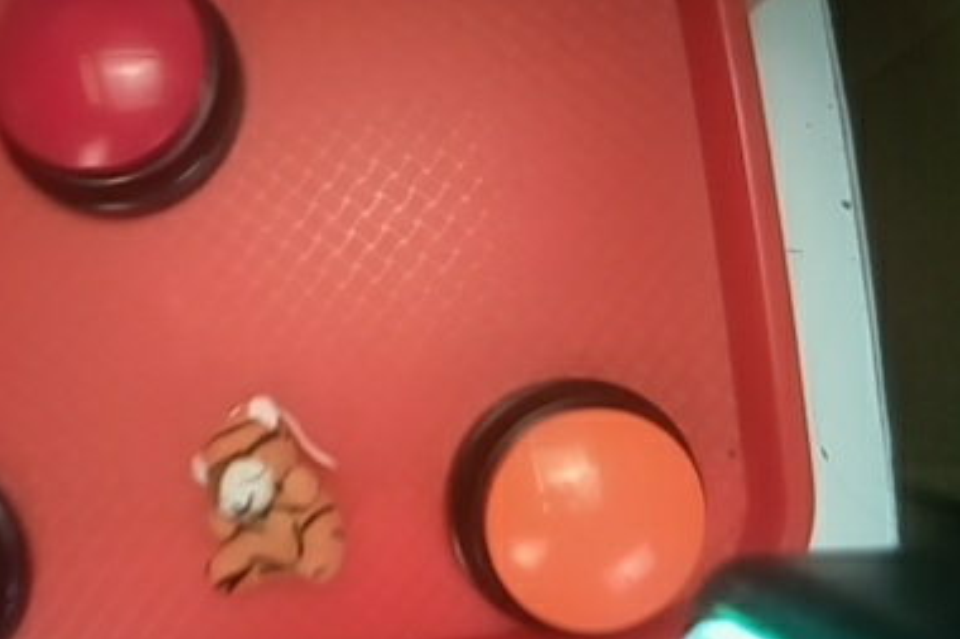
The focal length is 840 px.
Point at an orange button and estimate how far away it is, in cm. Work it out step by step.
Position in the image: (594, 501)
Edge pixels: (594, 410), (594, 632)
Apparent size = 632 - 410 = 222 px
True size ≈ 7.1 cm
Depth = focal length × true size / apparent size = 840 × 7.1 / 222 = 26.9 cm
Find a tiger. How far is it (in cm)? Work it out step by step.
Position in the image: (276, 519)
Edge pixels: (254, 400), (277, 575)
Apparent size = √((277 - 254)² + (575 - 400)²) = 177 px
True size ≈ 5.8 cm
Depth = focal length × true size / apparent size = 840 × 5.8 / 177 = 27.5 cm
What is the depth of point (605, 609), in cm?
26.3
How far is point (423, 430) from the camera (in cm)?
29.2
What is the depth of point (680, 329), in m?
0.293
